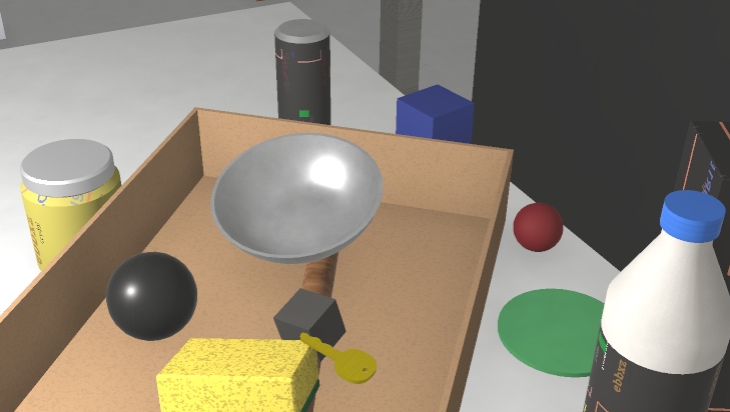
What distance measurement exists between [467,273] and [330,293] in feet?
0.41

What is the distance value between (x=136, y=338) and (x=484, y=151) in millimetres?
335

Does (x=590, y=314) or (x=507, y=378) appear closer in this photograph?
(x=507, y=378)

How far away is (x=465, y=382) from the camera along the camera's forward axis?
645 millimetres

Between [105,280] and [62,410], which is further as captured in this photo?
[105,280]

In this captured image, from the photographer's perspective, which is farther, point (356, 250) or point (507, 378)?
point (356, 250)

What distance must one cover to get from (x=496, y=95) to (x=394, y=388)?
928 millimetres

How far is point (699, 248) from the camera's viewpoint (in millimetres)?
466

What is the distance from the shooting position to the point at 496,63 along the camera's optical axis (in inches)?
58.09

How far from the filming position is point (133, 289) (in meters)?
0.65

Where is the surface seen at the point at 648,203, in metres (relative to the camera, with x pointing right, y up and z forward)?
(0.381, 0.003, 1.226)

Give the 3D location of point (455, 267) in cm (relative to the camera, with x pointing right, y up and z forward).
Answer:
(7.6, -5.2, 76.8)

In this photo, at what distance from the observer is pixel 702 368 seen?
19.11 inches

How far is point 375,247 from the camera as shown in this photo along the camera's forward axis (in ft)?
2.60

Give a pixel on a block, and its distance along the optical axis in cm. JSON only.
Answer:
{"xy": [436, 115], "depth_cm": 88.9}

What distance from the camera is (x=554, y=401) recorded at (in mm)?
642

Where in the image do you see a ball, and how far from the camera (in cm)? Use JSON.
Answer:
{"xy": [538, 227], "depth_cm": 76.7}

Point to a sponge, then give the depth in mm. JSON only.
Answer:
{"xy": [239, 383], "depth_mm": 569}

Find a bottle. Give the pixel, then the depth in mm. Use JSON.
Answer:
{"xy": [661, 338], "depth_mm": 476}

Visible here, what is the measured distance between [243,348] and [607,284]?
32.0 centimetres

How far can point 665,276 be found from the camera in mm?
473
